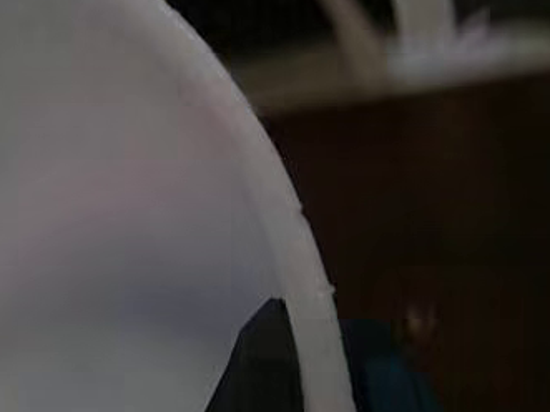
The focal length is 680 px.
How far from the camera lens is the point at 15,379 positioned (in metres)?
0.133

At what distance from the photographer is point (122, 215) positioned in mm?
115

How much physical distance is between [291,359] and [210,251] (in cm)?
3.3

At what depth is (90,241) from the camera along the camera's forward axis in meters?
0.120

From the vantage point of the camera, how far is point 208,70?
0.074 meters

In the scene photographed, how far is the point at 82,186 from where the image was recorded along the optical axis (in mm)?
117

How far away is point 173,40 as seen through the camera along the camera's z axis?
7.6 cm

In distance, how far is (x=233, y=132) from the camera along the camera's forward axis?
0.238ft

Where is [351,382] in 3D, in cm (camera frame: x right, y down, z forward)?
(0.8, 2.0, 7.5)

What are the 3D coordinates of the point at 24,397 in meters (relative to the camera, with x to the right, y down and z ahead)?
(-0.051, 0.039, 0.131)

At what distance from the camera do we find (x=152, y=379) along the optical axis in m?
0.117

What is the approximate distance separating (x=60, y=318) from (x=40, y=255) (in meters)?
0.013

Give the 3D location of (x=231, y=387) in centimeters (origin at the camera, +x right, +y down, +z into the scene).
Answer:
(-0.5, 2.1, 7.5)

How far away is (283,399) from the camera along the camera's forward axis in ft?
0.237
